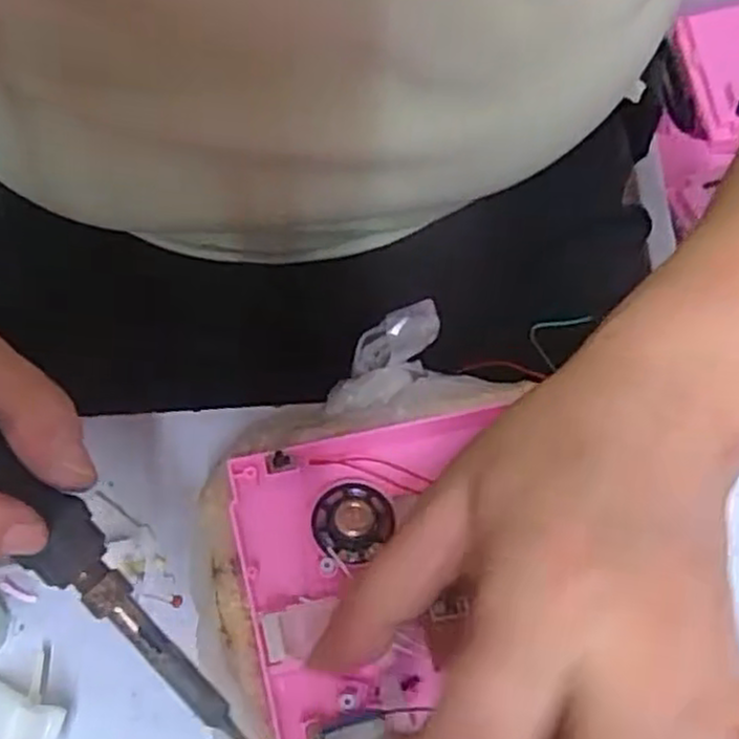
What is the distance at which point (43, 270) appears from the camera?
1.541ft

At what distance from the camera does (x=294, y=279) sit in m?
0.501

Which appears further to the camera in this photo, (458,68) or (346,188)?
(346,188)

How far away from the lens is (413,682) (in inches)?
9.54

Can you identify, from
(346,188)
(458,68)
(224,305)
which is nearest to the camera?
(458,68)

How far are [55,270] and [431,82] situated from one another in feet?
1.011

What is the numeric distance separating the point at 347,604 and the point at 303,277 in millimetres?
322

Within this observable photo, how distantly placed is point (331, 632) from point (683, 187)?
62.5 cm

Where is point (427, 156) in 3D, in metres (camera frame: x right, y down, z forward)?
(0.017, -0.066, 0.269)

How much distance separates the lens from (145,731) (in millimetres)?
255

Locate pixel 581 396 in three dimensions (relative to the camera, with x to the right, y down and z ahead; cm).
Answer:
(5.3, 0.9, 20.5)

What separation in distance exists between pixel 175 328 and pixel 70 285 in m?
0.067

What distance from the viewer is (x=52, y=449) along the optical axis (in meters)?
0.190

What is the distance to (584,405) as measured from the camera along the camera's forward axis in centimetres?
20.1

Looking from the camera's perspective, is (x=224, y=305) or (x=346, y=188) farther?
(x=224, y=305)

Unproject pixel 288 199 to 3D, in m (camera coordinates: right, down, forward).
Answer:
(-0.030, -0.057, 0.286)

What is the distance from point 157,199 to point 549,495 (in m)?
0.174

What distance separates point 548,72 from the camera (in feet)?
0.833

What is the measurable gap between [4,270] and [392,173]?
294 millimetres

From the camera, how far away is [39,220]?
0.469 metres

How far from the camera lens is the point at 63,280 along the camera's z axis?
18.61 inches

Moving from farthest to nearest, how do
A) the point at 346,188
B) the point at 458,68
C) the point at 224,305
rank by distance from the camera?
the point at 224,305, the point at 346,188, the point at 458,68
